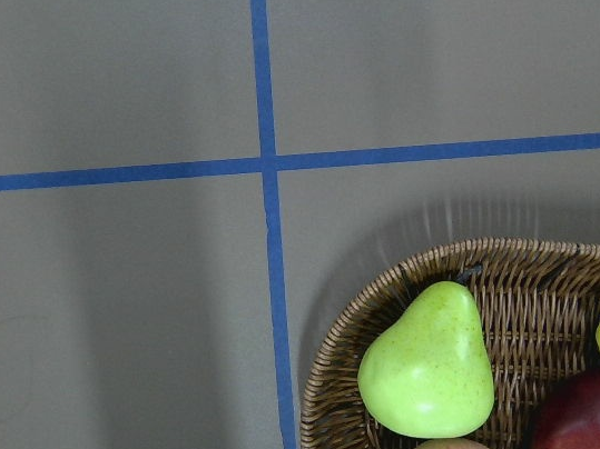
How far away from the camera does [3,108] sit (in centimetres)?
32.8

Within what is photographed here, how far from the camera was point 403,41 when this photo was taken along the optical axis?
0.328 m

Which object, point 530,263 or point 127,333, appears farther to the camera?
point 127,333

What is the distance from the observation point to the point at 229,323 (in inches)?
13.68

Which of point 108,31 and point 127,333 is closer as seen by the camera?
point 108,31

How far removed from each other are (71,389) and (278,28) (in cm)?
27.9

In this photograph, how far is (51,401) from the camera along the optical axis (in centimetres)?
35.1

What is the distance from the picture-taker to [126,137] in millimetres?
332

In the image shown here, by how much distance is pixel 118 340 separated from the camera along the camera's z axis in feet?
1.140

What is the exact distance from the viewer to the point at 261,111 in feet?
1.088

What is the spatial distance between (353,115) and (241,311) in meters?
0.151

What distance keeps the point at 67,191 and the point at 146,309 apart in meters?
0.094

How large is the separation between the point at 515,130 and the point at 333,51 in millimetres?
130

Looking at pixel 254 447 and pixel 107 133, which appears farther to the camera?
pixel 254 447

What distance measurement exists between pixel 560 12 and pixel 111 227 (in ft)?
1.061

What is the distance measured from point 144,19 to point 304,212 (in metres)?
0.162

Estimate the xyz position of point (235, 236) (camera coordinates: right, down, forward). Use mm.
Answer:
(-43, 8, 341)

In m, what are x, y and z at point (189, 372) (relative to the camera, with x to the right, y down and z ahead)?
(-0.075, 0.101, 0.351)

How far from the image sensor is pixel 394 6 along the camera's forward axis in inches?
12.79

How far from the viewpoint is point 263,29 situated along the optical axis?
0.326 m

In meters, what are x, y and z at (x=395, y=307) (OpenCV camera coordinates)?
(0.060, 0.052, 0.327)
